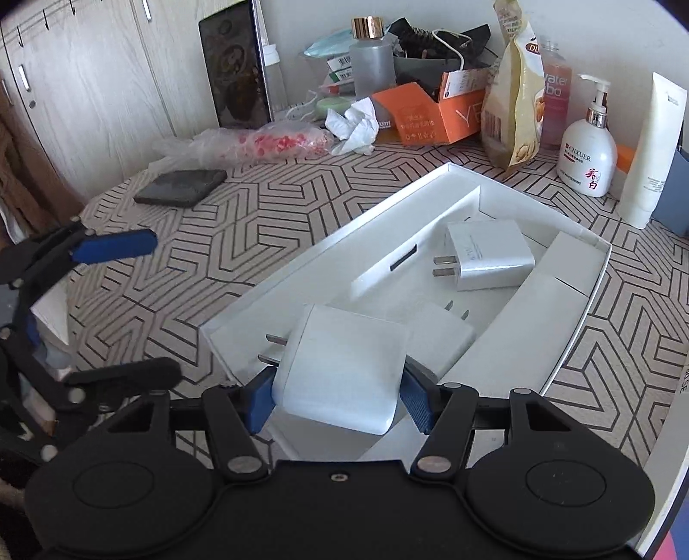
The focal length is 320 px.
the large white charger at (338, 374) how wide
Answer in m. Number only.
0.049
